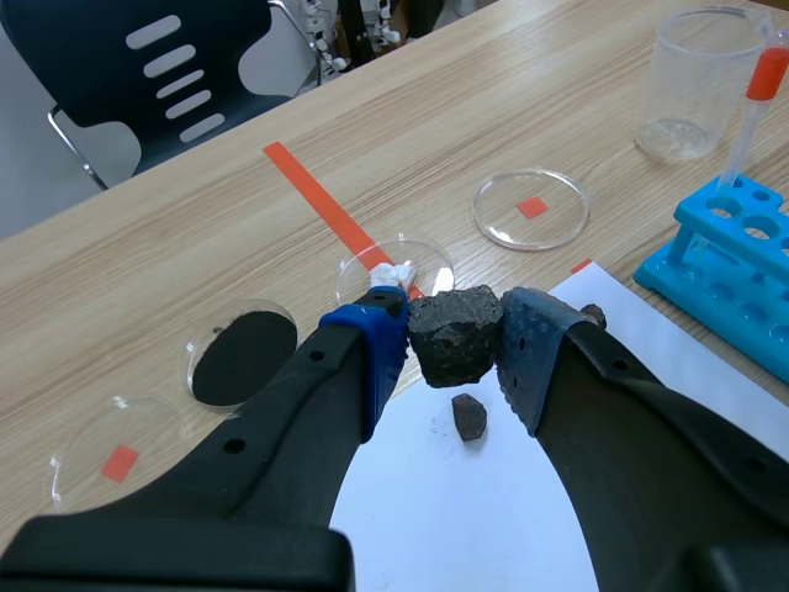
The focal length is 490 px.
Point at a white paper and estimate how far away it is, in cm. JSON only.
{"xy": [439, 512], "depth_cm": 27.2}
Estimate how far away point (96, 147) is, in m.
1.02
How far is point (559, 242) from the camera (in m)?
0.38
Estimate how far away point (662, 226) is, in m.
0.37
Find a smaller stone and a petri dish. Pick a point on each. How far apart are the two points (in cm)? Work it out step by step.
Smaller stone: at (470, 412), depth: about 28.5 cm
Petri dish: at (530, 209), depth: about 40.0 cm
Gap across the image: about 15.7 cm
Depth gap = 40.0 - 28.5 = 11.5 cm
Straight-line distance = sqrt(gap across the image^2 + depth gap^2) = sqrt(15.7^2 + 11.5^2) = 19.5 cm
